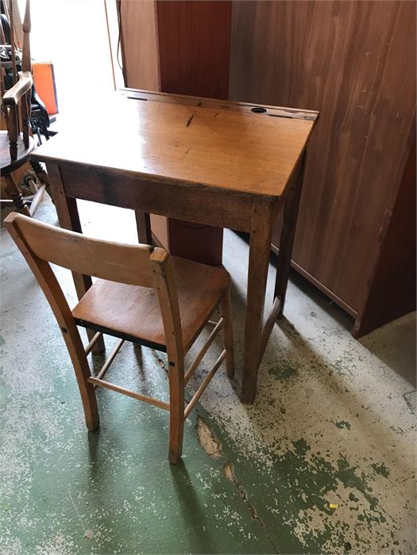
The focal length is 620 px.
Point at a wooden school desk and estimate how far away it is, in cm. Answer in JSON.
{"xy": [190, 179], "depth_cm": 138.7}
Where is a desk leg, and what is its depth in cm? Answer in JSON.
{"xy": [256, 294], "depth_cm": 152.1}
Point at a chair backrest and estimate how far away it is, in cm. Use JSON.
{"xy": [96, 266], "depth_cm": 124.2}
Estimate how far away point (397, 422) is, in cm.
176.5
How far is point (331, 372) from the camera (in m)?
1.91
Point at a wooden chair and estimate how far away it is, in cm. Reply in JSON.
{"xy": [130, 310], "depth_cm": 153.4}
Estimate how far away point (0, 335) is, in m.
2.02
